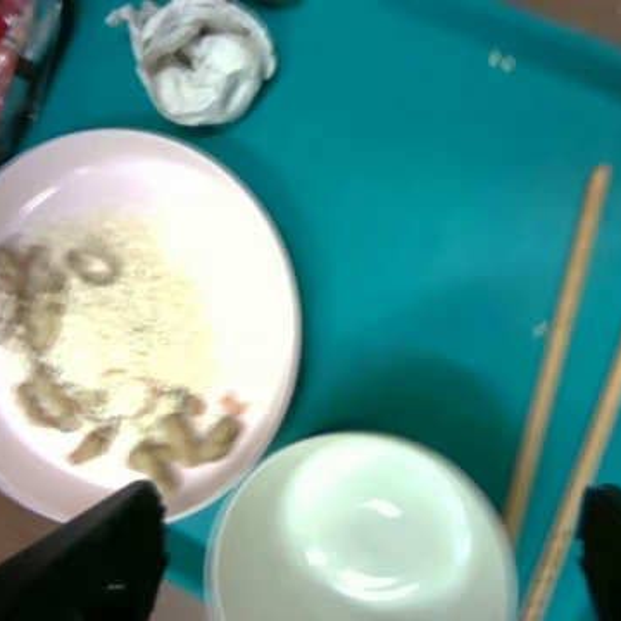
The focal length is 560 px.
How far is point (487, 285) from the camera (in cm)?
25.7
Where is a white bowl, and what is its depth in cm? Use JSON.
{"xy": [361, 537], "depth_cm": 26.1}
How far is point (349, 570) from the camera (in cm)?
26.2
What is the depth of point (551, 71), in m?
0.254
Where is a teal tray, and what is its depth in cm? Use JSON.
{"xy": [414, 154], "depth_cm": 26.2}
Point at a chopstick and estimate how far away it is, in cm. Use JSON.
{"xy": [552, 559], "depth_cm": 25.0}
